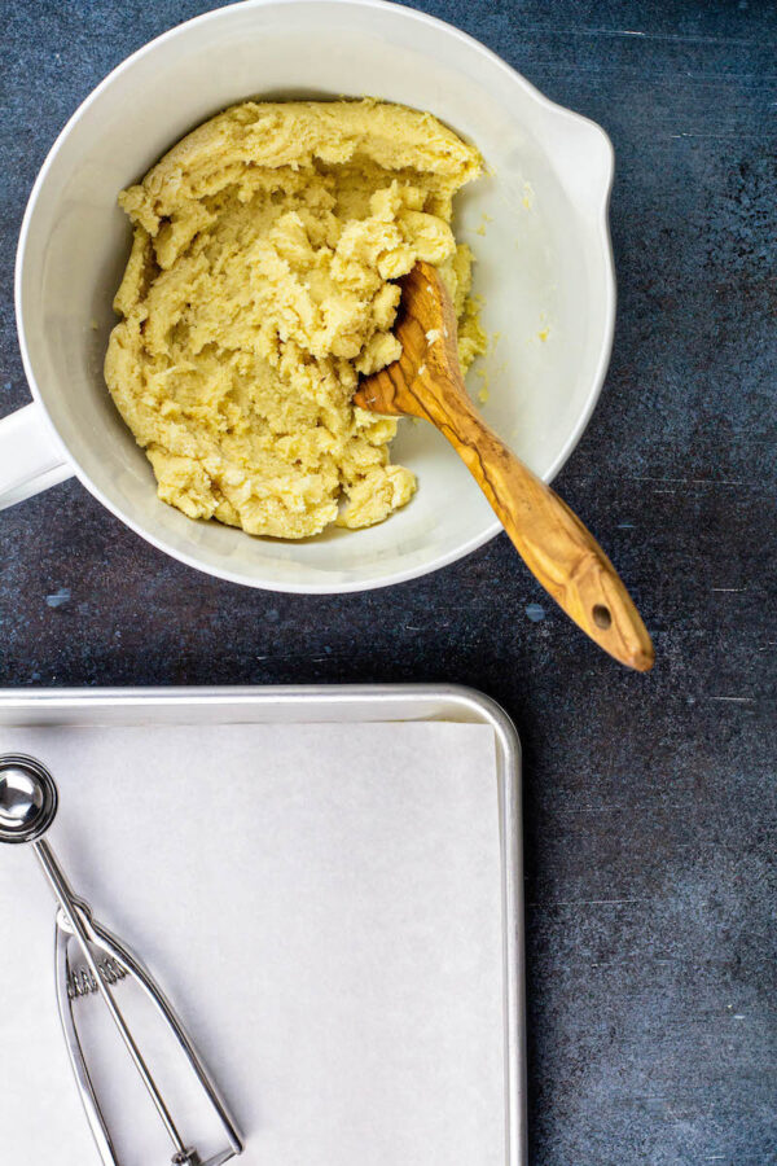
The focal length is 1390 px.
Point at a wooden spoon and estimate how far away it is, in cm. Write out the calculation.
Location: (505, 472)
Endpoints: (404, 281), (645, 670)
Size in pixels = √((645 − 404)² + (670 − 281)²) = 458 px
Real size ≈ 18.8 cm
Distance from the camera = focal length × real size ÷ size in pixels = 1390 × 18.8 ÷ 458 = 57.1 cm
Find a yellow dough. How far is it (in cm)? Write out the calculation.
Location: (280, 307)
Endpoints: (222, 521), (342, 101)
Size in pixels = √((342 − 222)² + (521 − 101)²) = 437 px
Real size ≈ 20.5 cm
Distance from the camera = focal length × real size ÷ size in pixels = 1390 × 20.5 ÷ 437 = 65.2 cm
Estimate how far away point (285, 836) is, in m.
0.732
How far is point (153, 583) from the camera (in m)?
0.732
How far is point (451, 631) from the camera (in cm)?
74.0
